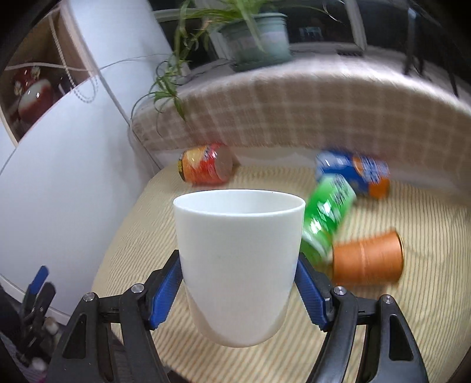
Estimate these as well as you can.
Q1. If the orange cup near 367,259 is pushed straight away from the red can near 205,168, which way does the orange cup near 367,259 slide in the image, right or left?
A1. Right

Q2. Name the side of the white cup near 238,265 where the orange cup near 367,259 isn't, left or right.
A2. Left

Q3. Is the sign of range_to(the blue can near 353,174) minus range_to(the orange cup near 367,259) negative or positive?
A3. Positive

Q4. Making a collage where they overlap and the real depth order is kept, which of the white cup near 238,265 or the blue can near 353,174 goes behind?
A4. The blue can

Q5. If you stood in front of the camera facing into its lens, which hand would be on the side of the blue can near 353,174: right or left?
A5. Left

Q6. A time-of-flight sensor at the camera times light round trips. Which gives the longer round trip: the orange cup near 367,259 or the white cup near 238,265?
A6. The orange cup

